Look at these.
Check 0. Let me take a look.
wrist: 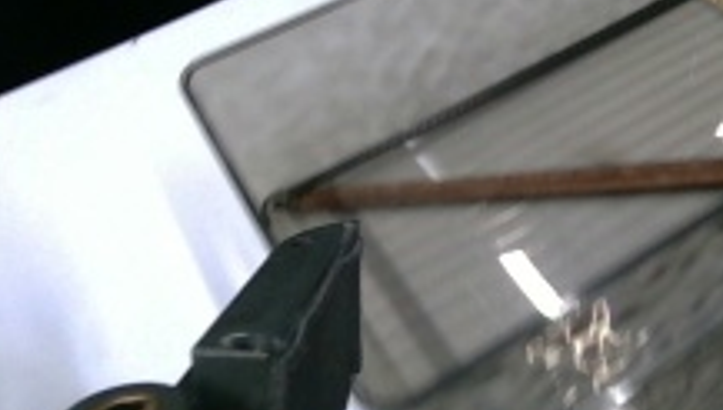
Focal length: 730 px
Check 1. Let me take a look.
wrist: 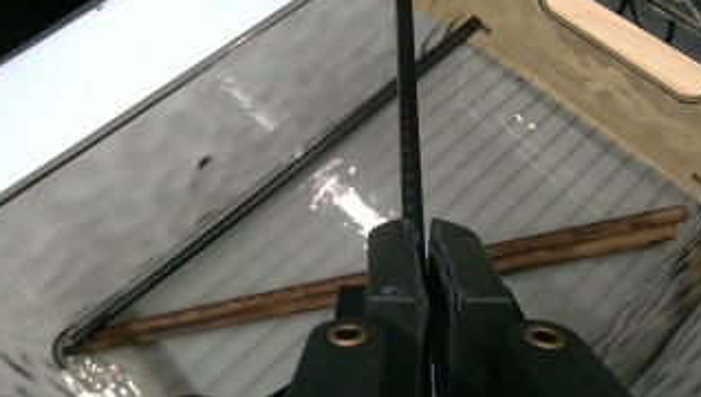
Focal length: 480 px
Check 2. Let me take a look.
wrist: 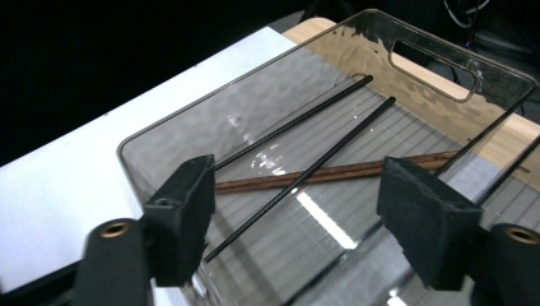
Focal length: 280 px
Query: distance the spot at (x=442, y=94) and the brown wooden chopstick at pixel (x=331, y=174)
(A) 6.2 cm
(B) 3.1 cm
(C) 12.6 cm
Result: C
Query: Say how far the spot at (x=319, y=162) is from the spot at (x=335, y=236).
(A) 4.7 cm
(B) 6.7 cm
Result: B
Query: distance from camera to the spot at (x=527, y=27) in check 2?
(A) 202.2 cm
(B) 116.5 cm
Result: B
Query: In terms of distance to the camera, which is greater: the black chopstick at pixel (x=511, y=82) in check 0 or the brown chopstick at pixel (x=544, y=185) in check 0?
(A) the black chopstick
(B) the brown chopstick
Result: A
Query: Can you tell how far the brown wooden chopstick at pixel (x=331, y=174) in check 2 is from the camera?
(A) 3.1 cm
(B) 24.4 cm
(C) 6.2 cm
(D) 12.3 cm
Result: B
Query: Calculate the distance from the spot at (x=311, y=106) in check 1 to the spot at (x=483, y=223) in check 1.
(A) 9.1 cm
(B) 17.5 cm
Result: A
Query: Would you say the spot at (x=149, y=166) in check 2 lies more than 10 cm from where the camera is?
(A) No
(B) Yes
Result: B
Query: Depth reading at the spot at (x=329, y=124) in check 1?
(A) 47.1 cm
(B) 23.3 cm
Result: B
